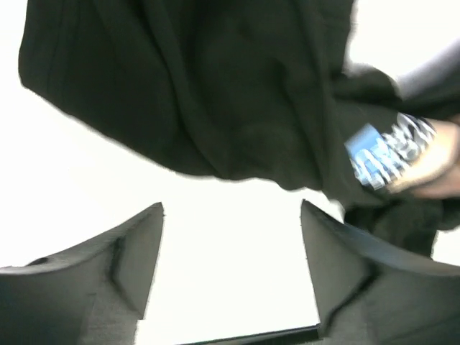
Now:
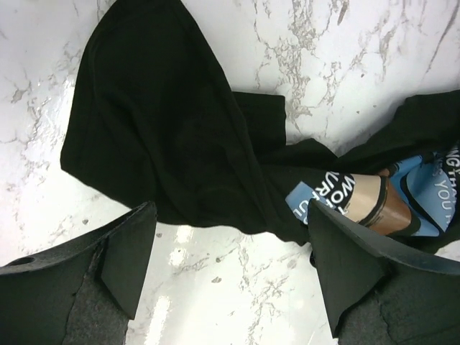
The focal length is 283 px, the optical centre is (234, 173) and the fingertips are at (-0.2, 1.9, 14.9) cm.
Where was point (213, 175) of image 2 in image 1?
[257, 108]
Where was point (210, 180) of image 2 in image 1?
[253, 114]
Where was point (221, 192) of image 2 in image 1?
[265, 132]
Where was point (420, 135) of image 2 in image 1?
out of view
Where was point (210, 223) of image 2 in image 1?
[245, 175]
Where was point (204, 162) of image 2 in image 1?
[247, 86]
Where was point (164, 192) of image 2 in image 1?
[186, 129]
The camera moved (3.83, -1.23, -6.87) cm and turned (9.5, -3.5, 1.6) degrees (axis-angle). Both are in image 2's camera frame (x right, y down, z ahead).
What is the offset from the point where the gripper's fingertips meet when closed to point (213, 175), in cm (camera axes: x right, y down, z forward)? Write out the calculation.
Same point in image 1: (257, 108)
Lens distortion: small
With the camera's turn undone = (257, 108) rotated by (-9.5, 3.5, -1.6) degrees = (273, 155)
Shift in x = 273 - 213 = 60 px
Pixels from centre = 273 - 234 = 39 px
Depth = (focal length × move right - pixels from centre × move ahead) / shift = (283 × 3.83 - 39 × (-6.87)) / 60 = (1083.89 - (-267.93)) / 60 = 1351.82 / 60 = 22.5 cm
Right of the camera = (x - centre x) × depth / focal length = (213 - 234) × 22.5 / 283 = -1.7 cm
Down from the camera = (y - centre y) × depth / focal length = (175 - 173) × 22.5 / 283 = 0.2 cm
From the fingertips = (right, down, depth) - fingertips = (-1.7, 0.2, 22.5) - (-0.2, 1.9, 14.9) = (-1.5, -1.7, 7.6) cm
Between the fingers? no
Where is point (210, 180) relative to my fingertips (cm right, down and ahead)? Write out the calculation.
Same point in image 1: (253, 114)
Lens distortion: small
With the camera's turn undone = (253, 114) rotated by (-9.5, 3.5, -1.6) degrees = (269, 161)
Shift in x = 269 - 210 = 59 px
Pixels from centre = 269 - 234 = 35 px
Depth = (focal length × move right - pixels from centre × move ahead) / shift = (283 × 3.83 - 35 × (-6.87)) / 59 = (1083.89 - (-240.45)) / 59 = 1324.34 / 59 = 22.4 cm
Right of the camera = (x - centre x) × depth / focal length = (210 - 234) × 22.4 / 283 = -1.9 cm
Down from the camera = (y - centre y) × depth / focal length = (180 - 173) × 22.4 / 283 = 0.6 cm
From the fingertips = (right, down, depth) - fingertips = (-1.9, 0.6, 22.4) - (-0.2, 1.9, 14.9) = (-1.7, -1.3, 7.5) cm
Between the fingers? no
